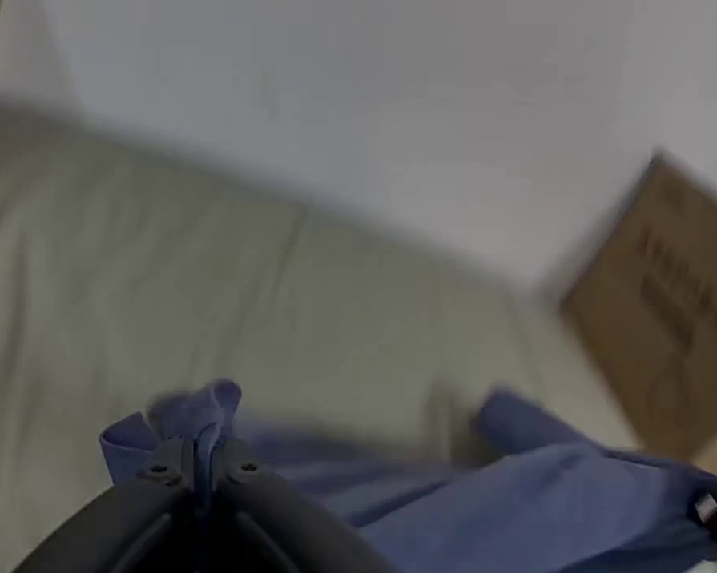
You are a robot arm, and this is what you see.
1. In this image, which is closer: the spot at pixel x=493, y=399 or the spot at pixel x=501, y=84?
The spot at pixel x=493, y=399.
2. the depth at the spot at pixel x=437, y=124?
93.1 cm.
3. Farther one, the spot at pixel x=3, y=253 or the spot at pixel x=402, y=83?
The spot at pixel x=402, y=83.
